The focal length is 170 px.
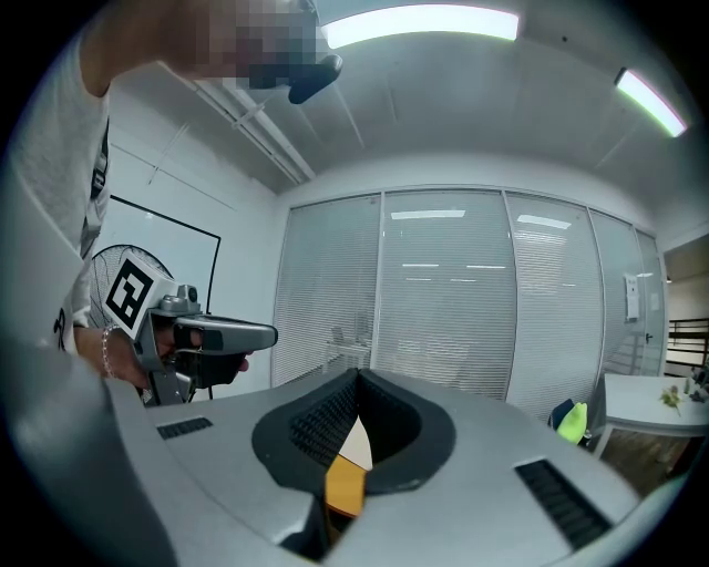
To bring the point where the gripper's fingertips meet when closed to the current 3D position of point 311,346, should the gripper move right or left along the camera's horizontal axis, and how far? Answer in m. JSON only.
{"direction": "left", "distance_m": 0.432}

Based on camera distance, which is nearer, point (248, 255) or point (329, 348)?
point (329, 348)

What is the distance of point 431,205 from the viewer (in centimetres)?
137.4

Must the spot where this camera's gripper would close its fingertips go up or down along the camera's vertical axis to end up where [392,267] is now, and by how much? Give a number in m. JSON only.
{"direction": "up", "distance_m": 0.172}

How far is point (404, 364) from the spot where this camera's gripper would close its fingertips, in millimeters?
1379

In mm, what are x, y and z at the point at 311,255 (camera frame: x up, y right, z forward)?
(277, -465, 1739)

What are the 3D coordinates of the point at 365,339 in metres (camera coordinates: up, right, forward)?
(-0.511, 0.084, 1.418)

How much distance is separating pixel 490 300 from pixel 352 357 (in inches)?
49.32

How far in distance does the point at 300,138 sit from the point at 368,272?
2.168 metres

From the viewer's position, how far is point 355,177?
169.9 cm

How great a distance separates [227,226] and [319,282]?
121.1 centimetres

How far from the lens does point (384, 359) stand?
1.323 metres

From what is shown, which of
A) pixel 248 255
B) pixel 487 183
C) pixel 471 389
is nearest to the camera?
pixel 471 389

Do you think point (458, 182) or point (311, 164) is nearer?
point (458, 182)

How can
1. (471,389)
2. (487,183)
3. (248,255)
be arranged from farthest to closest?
(248,255), (487,183), (471,389)

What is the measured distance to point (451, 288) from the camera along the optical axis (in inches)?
48.34

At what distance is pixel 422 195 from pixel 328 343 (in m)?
1.671

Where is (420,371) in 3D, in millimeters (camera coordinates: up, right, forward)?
(-730, 523, 1204)

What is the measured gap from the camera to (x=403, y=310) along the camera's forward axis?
1335 millimetres

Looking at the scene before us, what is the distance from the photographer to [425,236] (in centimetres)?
135.5

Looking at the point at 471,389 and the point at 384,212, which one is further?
the point at 384,212

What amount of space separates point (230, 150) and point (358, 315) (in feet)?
7.805

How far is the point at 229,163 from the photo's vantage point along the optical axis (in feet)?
4.643

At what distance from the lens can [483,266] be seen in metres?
1.160

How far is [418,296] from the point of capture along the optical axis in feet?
4.299

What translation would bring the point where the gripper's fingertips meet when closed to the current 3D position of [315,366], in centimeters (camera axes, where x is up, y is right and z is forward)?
(-79.9, -39.7, 144.2)

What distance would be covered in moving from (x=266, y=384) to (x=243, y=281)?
126.8cm
